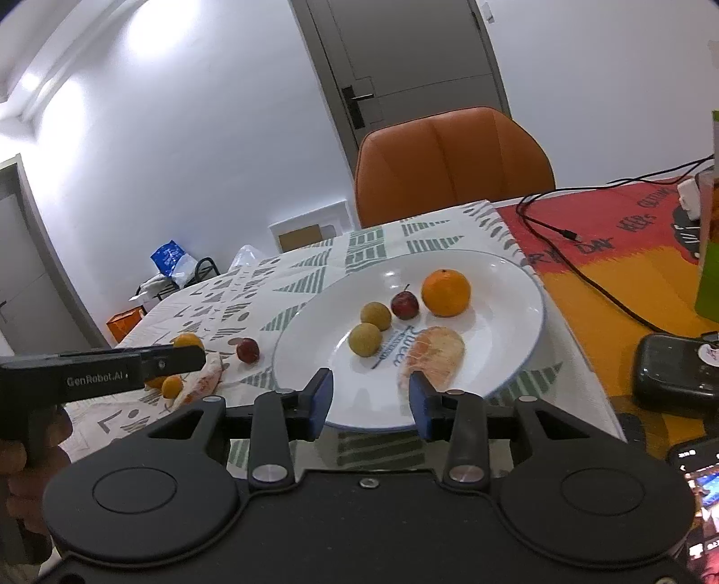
**Question:** Say someone nudges the plate at <517, 287> straight toward the middle of the picture. Would it slide left or right?
[a] right
[b] left
**Answer:** [b] left

**Question:** Suppose the picture is shown in a mirror. Does the plate at <517, 287> then appear on the left?
[a] no
[b] yes
**Answer:** [b] yes

